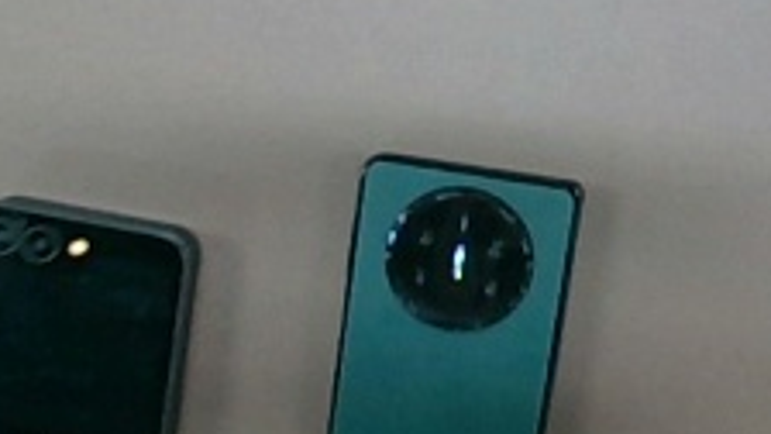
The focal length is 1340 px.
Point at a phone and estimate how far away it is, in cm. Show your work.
Position in the image: (459, 249)
Opposite edges: (336, 374), (547, 408)
Span in pixels = sqrt((547 - 336)**2 + (408 - 374)**2) = 214 px
Real span ~ 6.9 cm
Depth = focal length * real span / span in pixels = 1340 * 6.9 / 214 = 43.2 cm
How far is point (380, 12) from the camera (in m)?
0.428
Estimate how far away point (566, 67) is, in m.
0.428
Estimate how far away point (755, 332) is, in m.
0.441
